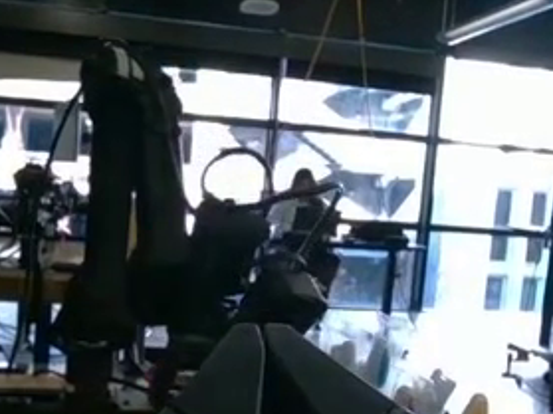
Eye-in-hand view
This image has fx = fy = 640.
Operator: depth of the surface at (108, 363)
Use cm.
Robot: Around 69.9 cm
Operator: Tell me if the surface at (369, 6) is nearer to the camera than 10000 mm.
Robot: Yes
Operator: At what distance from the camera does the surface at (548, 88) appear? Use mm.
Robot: Around 4840 mm
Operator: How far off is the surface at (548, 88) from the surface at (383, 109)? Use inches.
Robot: Around 46.7 in
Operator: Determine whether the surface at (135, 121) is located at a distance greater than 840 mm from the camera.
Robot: No
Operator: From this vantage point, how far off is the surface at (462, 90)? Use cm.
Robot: Around 478.2 cm
